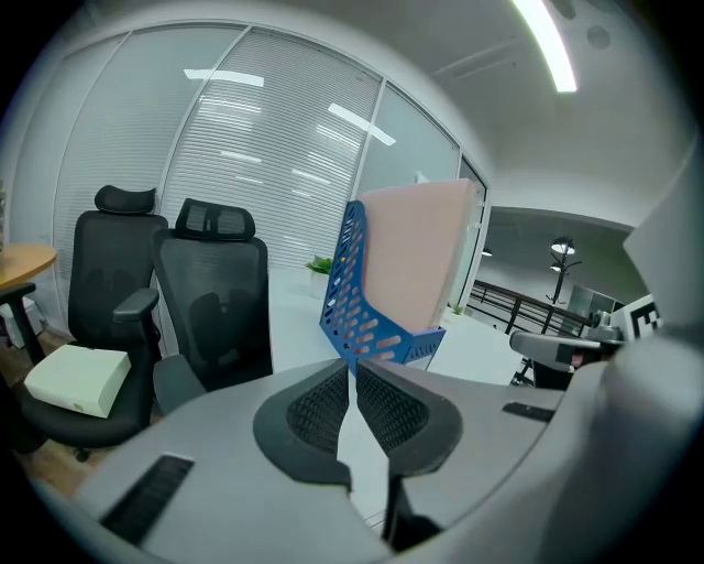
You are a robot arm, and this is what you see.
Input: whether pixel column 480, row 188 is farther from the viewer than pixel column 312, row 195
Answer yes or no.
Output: Yes
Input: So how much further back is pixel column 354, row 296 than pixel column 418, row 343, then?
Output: About 101 millimetres further away.
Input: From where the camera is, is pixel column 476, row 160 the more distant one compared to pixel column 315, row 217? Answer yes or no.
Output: Yes
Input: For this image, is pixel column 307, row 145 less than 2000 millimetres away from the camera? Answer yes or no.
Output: Yes
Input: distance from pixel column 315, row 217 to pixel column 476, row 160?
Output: roughly 2306 millimetres
